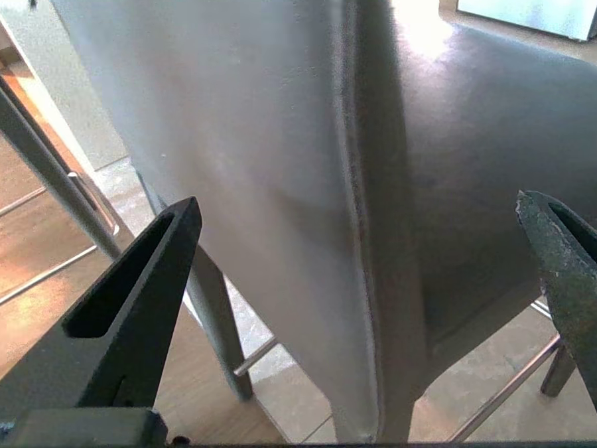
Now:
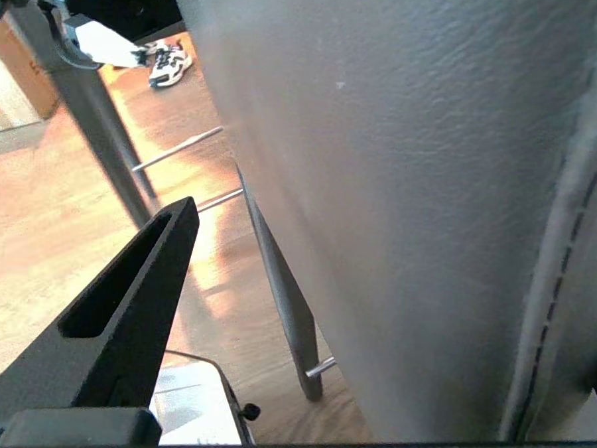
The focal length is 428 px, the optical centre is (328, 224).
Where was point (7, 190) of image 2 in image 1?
out of view
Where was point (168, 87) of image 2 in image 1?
out of view
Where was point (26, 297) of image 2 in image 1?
out of view
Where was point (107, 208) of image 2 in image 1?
out of view
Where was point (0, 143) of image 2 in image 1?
out of view
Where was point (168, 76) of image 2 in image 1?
out of view
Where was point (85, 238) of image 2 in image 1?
out of view
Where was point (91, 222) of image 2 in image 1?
out of view
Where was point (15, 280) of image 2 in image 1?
out of view
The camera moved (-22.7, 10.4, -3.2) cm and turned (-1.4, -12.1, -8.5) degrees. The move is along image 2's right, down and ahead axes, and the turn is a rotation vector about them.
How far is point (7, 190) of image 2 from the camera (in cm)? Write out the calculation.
In image 1: out of view, so can't triangulate
Depth by eye ≈ 150.7 cm
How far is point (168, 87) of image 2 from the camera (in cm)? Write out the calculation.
In image 1: out of view, so can't triangulate
Depth by eye ≈ 182.1 cm
